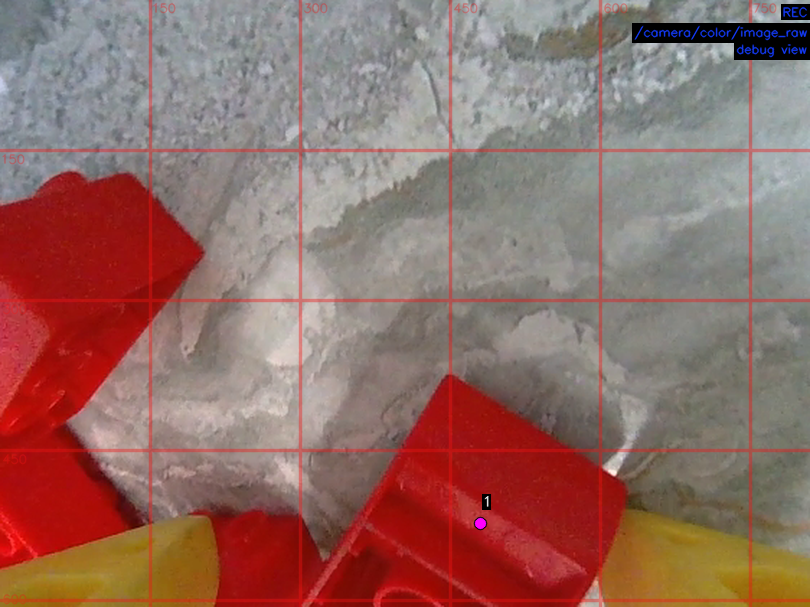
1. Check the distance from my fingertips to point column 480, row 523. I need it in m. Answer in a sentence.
Right now, point column 480, row 523 is 0.021 m from the gripper tips.
